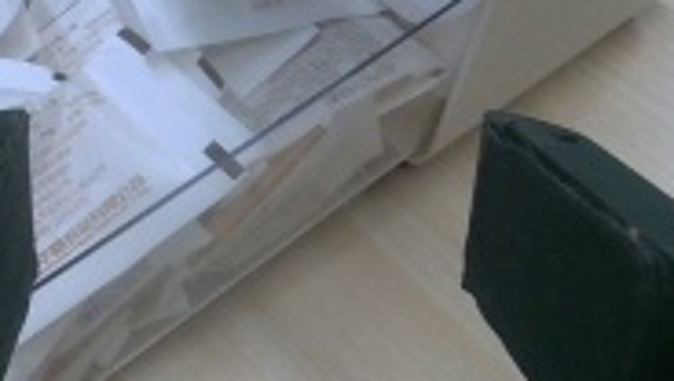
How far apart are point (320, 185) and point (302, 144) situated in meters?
0.02

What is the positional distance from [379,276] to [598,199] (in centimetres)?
14.4

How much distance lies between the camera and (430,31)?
17.7 cm

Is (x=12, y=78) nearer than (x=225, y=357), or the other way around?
(x=12, y=78)

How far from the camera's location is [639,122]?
11.08 inches

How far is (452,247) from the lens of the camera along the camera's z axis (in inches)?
9.34

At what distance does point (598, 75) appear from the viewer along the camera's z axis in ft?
0.96

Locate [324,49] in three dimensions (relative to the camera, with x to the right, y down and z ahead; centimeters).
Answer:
(-0.4, -3.6, 20.6)

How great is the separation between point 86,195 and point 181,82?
1.54 inches

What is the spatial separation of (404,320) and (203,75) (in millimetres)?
84

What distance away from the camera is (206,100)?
0.19 meters

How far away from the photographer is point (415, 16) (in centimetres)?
20.6

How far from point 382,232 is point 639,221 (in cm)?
15.6

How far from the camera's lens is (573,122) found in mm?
276

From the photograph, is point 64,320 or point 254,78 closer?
point 64,320

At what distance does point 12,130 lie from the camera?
0.09 m

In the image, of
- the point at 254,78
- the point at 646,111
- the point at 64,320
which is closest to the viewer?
the point at 64,320

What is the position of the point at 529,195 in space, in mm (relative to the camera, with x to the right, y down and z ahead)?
(20, 0, 94)

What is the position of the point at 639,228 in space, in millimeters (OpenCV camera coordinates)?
(27, 3, 79)

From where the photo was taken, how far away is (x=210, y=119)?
185mm

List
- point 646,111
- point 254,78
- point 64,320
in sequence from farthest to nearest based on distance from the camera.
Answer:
point 646,111 → point 254,78 → point 64,320

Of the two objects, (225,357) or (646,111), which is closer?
(225,357)

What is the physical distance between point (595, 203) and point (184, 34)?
0.13 metres
